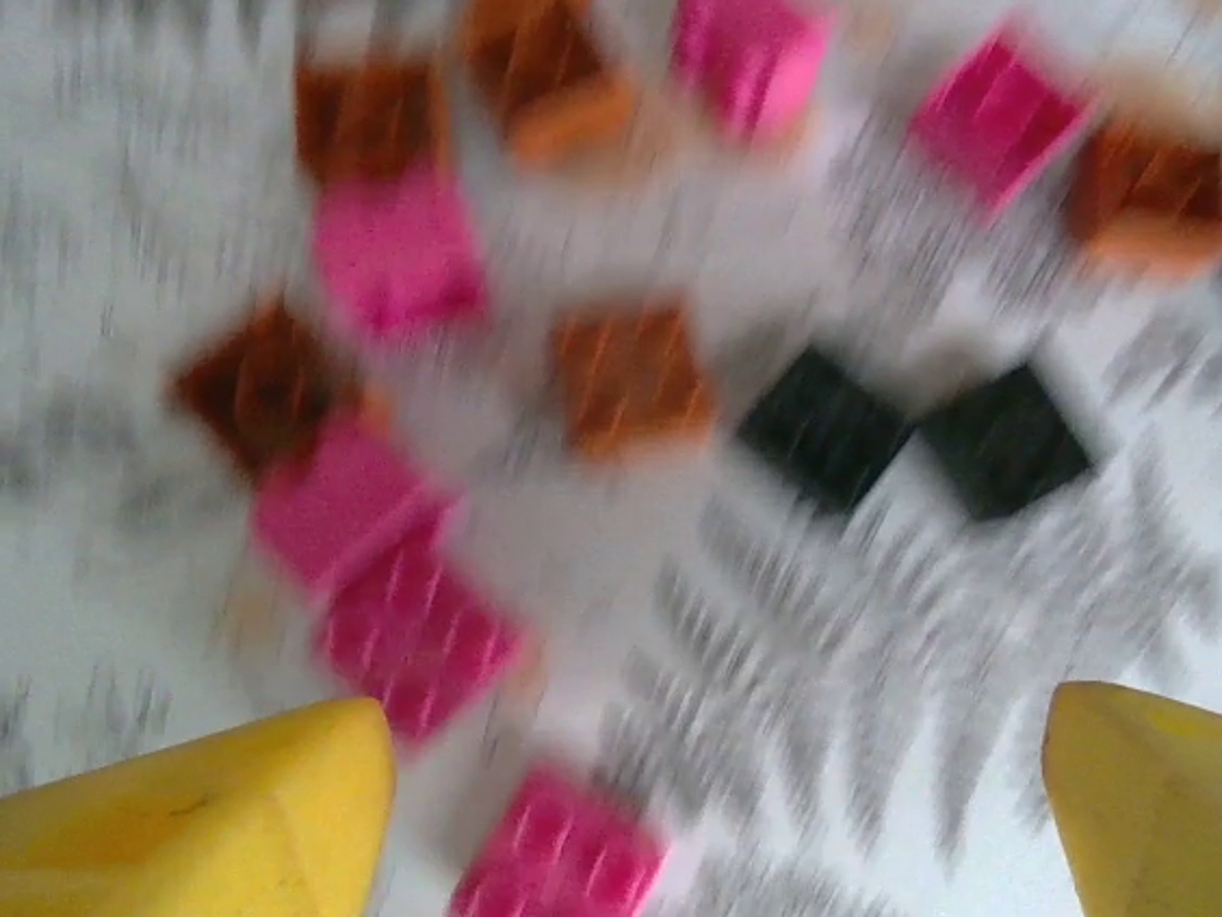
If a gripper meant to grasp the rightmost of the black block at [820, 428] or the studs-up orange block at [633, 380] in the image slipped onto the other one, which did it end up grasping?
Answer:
the studs-up orange block
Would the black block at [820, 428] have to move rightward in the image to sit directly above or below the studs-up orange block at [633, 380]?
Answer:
no
